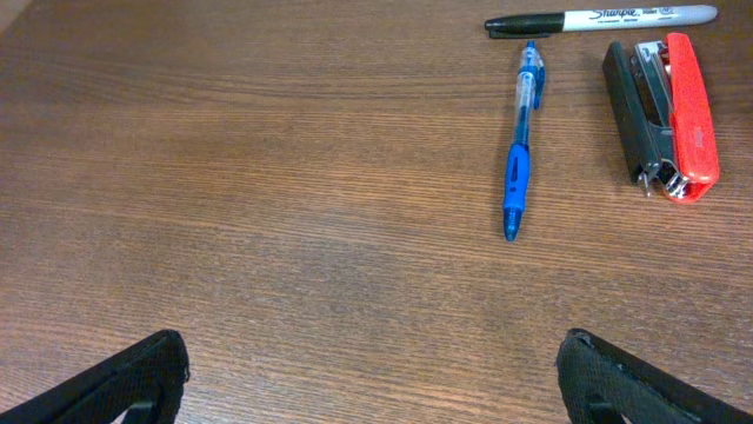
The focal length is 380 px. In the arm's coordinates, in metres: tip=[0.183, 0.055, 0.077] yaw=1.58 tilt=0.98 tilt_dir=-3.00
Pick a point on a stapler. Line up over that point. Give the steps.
Stapler: pixel (654, 80)
Where the gripper would land: (413, 384)
Error right in the image ≈ 0.138 m
Error up in the image ≈ 0.148 m
Image right, in the arm's axes = (cos(yaw), sin(yaw)) = (cos(1.58), sin(1.58)) = (-0.009, 1.000)
Image up, in the arm's axes = (-sin(yaw), cos(yaw)) = (-1.000, -0.009)
Move = error right × image right + error up × image up = 0.138 × (-0.009, 1.000) + 0.148 × (-1.000, -0.009) = (-0.149, 0.137) m
Target = tip + move = (0.183, 0.055) + (-0.149, 0.137) = (0.034, 0.192) m
Distance to move = √((-0.149)² + 0.137²) = 0.202 m
Lined up before moving (within 0.02 m)? 0.202 ≥ 0.02, so no
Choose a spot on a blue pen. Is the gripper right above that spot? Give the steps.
Blue pen: pixel (532, 74)
Where the gripper would land: (413, 384)
Error right in the image ≈ 0.081 m
Error up in the image ≈ 0.173 m
Image right, in the arm's axes = (cos(yaw), sin(yaw)) = (cos(1.58), sin(1.58)) = (-0.009, 1.000)
Image up, in the arm's axes = (-sin(yaw), cos(yaw)) = (-1.000, -0.009)
Move = error right × image right + error up × image up = 0.081 × (-0.009, 1.000) + 0.173 × (-1.000, -0.009) = (-0.174, 0.079) m
Target = tip + move = (0.183, 0.055) + (-0.174, 0.079) = (0.009, 0.134) m
Distance to move = √((-0.174)² + 0.079²) = 0.191 m
Lined up (within 0.02 m)? 0.191 ≥ 0.02, so no
